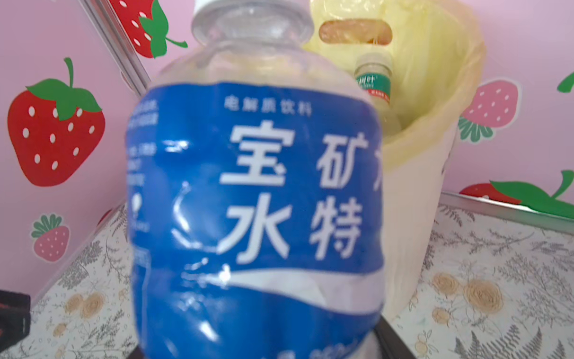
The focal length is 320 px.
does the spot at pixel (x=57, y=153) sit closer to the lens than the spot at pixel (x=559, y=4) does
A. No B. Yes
A
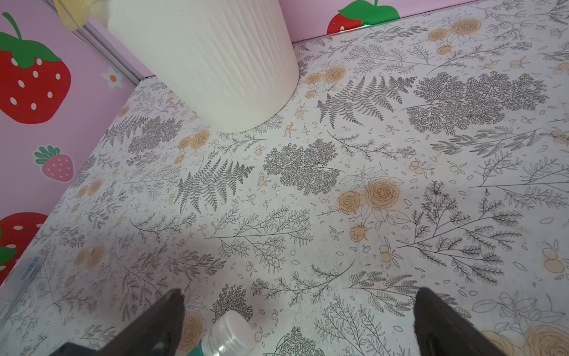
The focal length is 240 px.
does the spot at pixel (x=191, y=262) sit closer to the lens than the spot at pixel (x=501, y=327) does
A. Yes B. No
B
